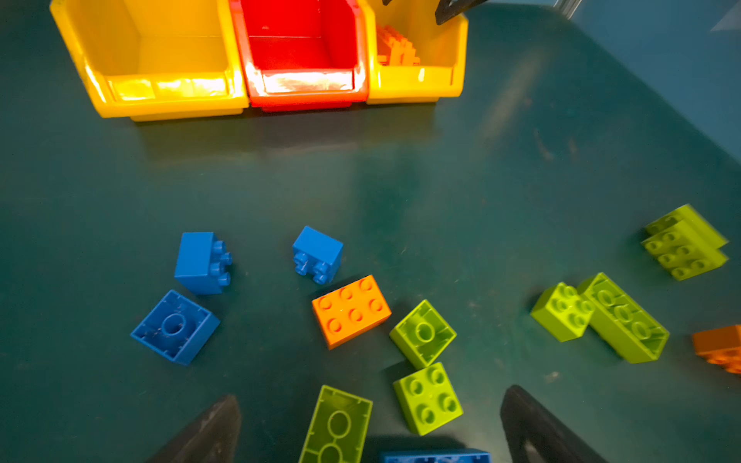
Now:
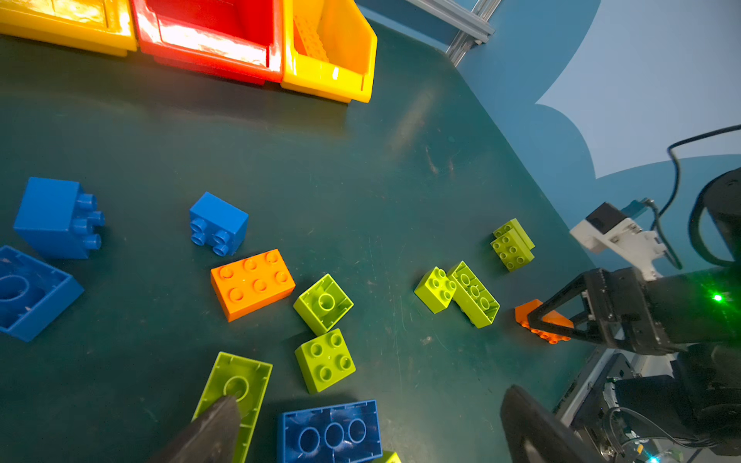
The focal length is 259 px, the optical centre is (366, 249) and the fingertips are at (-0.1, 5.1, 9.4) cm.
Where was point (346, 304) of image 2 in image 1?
[447, 334]
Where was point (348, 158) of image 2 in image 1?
[439, 163]
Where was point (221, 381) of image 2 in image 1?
[325, 415]
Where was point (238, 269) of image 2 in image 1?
[335, 300]
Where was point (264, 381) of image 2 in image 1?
[365, 419]
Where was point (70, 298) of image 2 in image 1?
[211, 330]
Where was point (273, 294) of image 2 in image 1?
[369, 324]
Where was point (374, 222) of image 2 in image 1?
[473, 232]
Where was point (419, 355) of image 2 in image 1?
[543, 396]
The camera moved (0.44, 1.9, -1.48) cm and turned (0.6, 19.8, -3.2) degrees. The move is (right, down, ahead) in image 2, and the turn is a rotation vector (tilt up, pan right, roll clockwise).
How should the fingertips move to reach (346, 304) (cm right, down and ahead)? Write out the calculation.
In image 1: (447, 334)
Lens distortion: small
Without the rotation = (447, 334) rotated by (-0.6, -19.8, 3.2) degrees = (350, 335)
Parallax in y = 335 - 304 = 31 px
Pixels from centre = 335 - 249 = 86 px
Depth = (focal length * move down - pixels from centre * move ahead) / parallax = (259 * 1.9 - 86 * (-1.48)) / 31 = (492.1 - (-127.28)) / 31 = 619.38 / 31 = 20.0 cm
Right of the camera ≈ -1.5 cm
Down from the camera ≈ 3.9 cm
From the fingertips = (right, down, depth) - fingertips = (-1.5, 3.9, 20.0) - (-0.1, 5.1, 9.4) = (-1.4, -1.2, 10.6) cm
Between the fingers? no
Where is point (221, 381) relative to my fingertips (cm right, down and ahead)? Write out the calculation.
In image 1: (325, 415)
Lens distortion: small
Without the rotation = (325, 415) rotated by (-0.6, -19.8, 3.2) degrees = (212, 436)
Parallax in y = 436 - 381 = 55 px
Pixels from centre = 436 - 249 = 187 px
Depth = (focal length * move down - pixels from centre * move ahead) / parallax = (259 * 1.9 - 187 * (-1.48)) / 55 = (492.1 - (-276.76)) / 55 = 768.86 / 55 = 14.0 cm
Right of the camera ≈ -7.8 cm
Down from the camera ≈ 6.6 cm
From the fingertips = (right, down, depth) - fingertips = (-7.8, 6.6, 14.0) - (-0.1, 5.1, 9.4) = (-7.7, 1.5, 4.6) cm
Between the fingers? no
